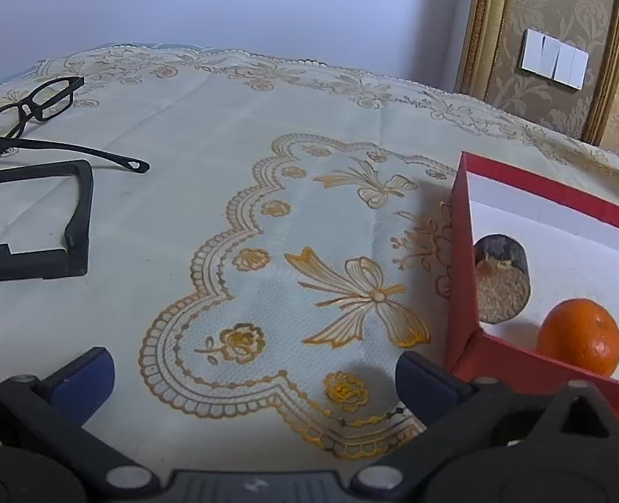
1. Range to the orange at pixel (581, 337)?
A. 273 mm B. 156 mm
B.
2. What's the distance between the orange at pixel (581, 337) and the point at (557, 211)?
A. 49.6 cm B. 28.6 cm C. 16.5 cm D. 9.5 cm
C.
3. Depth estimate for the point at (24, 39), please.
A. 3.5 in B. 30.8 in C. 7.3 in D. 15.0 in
B.
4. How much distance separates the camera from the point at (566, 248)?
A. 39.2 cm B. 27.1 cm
B.
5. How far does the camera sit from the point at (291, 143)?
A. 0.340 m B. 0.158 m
A.
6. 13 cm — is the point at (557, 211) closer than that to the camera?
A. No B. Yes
A.
